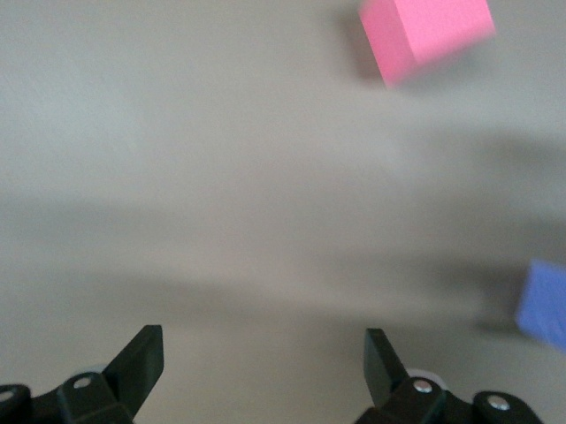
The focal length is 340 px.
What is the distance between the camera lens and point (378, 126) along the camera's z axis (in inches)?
11.44

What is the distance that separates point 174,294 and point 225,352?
0.223ft

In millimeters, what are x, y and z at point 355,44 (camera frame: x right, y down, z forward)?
(58, -143, 285)

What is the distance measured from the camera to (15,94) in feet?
0.902

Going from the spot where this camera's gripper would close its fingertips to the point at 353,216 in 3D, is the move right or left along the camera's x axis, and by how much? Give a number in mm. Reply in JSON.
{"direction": "right", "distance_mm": 68}

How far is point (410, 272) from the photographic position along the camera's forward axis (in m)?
0.301

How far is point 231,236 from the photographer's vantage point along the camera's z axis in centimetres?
29.1

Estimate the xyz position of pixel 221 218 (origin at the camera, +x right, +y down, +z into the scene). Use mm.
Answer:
(-54, 2, 290)

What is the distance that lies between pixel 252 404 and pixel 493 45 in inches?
14.79

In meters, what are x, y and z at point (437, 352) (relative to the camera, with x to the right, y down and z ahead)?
(0.137, 0.124, 0.308)

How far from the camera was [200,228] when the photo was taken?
0.290 metres

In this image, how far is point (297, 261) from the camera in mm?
295

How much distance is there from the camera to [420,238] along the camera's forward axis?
0.299 meters

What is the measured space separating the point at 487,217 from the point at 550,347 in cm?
13.7

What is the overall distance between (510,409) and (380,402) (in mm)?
40

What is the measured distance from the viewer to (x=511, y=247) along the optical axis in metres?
0.304

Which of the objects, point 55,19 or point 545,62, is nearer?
point 55,19

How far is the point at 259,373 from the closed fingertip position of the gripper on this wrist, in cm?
15.8

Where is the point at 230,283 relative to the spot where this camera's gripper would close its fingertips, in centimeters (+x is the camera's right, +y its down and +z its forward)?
(-3.7, -0.4, 13.0)

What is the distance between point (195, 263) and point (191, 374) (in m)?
0.099

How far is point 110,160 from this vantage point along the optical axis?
11.11 inches

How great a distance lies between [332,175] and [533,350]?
247 mm

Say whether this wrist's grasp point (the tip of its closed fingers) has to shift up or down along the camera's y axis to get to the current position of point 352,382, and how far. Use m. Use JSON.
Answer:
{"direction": "down", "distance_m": 0.087}
